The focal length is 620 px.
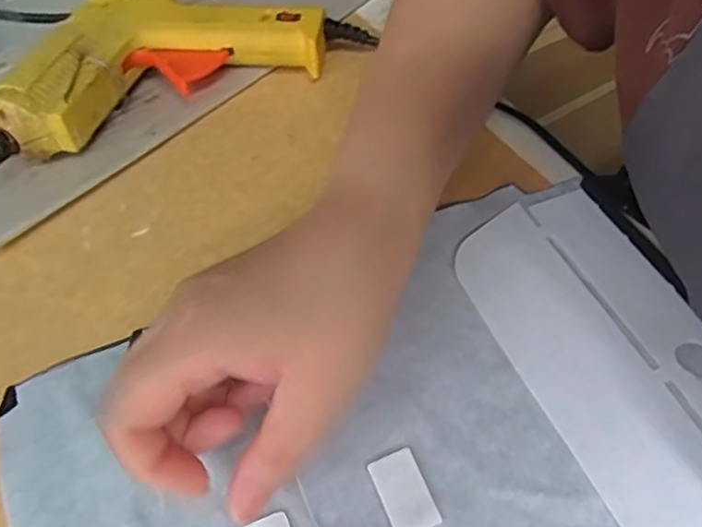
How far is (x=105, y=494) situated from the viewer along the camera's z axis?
250 millimetres

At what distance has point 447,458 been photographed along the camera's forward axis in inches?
9.49

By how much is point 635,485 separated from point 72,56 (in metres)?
0.366

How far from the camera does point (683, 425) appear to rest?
23.8 centimetres

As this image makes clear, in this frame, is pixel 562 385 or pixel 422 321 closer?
pixel 562 385

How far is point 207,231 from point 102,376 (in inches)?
3.64

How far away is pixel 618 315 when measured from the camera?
0.274 metres

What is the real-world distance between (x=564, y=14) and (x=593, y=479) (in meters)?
0.231

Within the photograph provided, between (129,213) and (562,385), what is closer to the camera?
(562,385)

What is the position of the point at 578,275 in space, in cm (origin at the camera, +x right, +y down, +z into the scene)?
(11.0, 0.6, 29.0)

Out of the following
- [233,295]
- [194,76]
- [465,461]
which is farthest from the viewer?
[194,76]

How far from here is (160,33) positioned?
0.399 metres

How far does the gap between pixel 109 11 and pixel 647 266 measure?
0.350 m

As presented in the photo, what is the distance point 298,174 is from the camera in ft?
1.160

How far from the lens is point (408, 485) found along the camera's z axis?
0.234m

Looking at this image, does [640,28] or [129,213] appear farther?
[129,213]

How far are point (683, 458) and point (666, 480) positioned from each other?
13mm

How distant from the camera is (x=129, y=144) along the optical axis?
374mm

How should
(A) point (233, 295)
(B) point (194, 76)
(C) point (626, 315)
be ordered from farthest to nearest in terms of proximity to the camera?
(B) point (194, 76) > (C) point (626, 315) > (A) point (233, 295)

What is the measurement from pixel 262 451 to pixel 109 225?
18.7cm

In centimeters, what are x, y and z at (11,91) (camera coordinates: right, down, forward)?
(-17.8, -8.9, 34.7)

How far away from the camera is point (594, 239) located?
1.003 feet

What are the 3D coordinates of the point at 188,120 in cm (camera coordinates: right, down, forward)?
(-9.7, -8.5, 38.8)
